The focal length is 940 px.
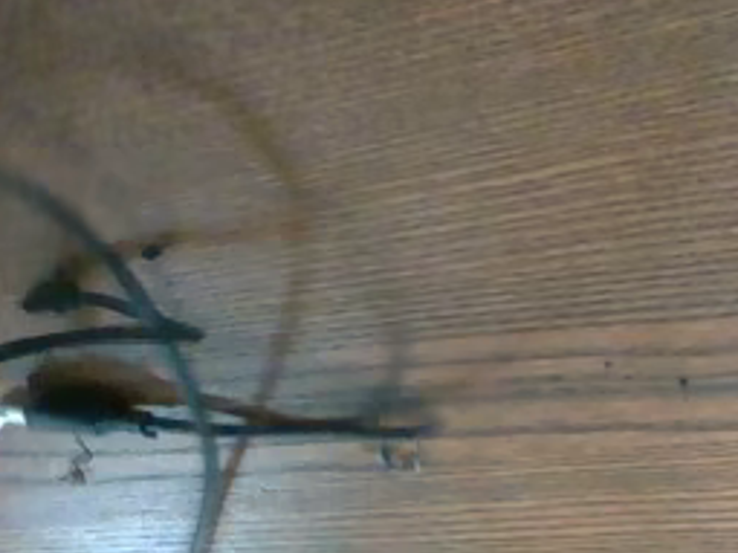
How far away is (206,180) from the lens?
0.25m

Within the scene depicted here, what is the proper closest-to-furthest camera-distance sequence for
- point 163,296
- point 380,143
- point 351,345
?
point 380,143
point 351,345
point 163,296

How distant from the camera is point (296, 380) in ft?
0.86

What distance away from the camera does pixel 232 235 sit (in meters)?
0.25

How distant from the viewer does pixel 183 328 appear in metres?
0.27

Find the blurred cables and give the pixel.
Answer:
(21,383)

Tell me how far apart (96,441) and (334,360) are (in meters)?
0.09

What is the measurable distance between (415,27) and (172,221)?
0.288ft

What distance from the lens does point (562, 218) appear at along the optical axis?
213 millimetres

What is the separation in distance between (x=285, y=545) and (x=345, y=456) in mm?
41

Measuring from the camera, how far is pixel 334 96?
22.7 cm

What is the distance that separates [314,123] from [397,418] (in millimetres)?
80

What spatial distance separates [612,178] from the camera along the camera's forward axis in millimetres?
205

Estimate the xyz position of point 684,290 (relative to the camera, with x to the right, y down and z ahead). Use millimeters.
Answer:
(72, 3, 207)

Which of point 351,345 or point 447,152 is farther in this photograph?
point 351,345

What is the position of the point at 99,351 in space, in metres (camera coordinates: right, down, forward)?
(-0.077, 0.022, 0.287)

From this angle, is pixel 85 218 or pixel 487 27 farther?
pixel 85 218

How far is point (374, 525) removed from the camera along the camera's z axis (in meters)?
0.27
